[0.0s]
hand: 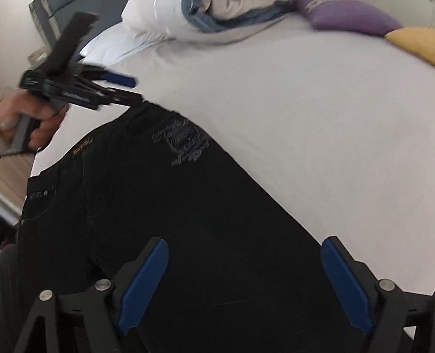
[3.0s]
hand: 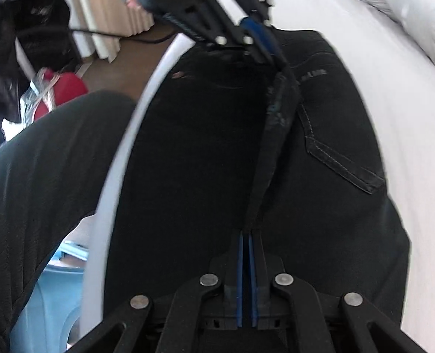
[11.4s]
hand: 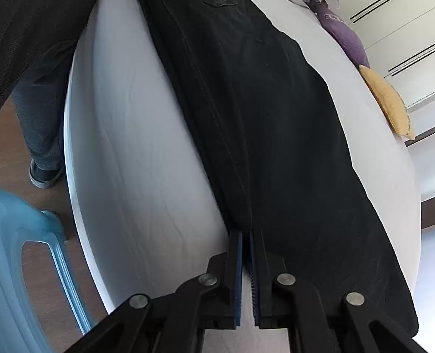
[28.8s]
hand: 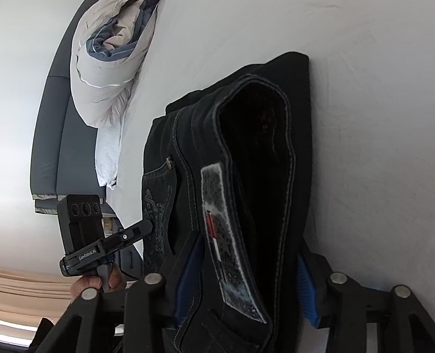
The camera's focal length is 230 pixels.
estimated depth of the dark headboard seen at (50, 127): 44.6 inches.
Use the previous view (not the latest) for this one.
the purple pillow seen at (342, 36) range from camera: 29.2 inches.
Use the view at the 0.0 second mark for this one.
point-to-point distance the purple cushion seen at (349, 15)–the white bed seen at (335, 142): 21.3 inches.
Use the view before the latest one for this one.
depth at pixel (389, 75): 68.0 inches.
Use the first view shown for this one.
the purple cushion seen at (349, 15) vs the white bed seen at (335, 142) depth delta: 8.3 inches.
